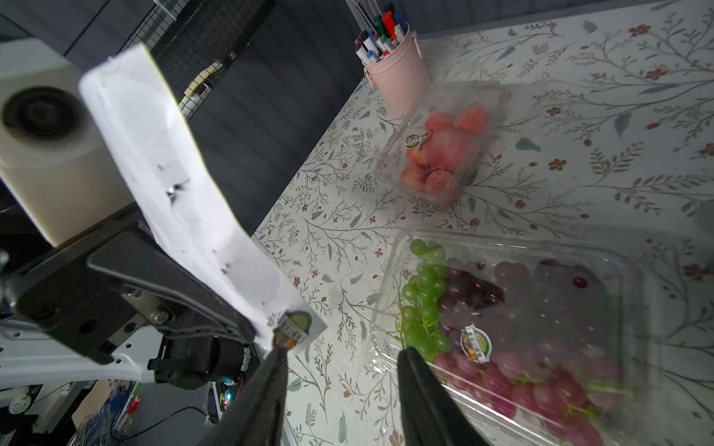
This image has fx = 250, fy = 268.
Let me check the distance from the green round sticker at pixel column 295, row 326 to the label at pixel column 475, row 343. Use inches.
6.0

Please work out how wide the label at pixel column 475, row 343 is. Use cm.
2.1

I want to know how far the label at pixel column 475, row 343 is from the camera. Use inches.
7.5

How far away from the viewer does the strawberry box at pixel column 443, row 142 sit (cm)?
32.7

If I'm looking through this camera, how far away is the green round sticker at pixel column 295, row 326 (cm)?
10.7

